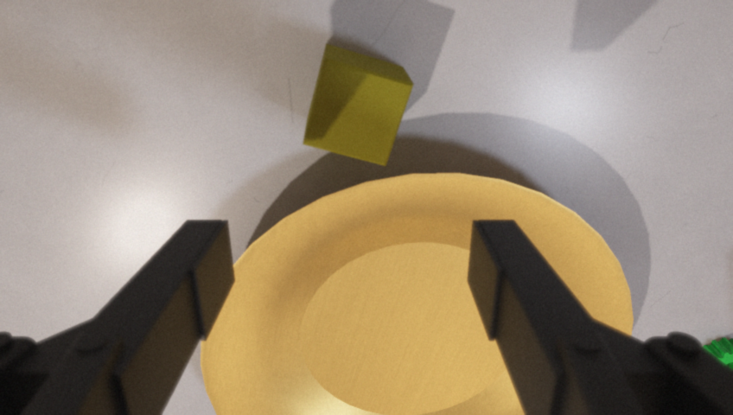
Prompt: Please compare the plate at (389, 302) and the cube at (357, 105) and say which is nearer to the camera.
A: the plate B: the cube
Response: B

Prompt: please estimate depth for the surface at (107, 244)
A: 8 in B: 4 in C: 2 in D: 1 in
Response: A

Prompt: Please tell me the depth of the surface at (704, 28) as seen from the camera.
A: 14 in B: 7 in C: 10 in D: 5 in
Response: B

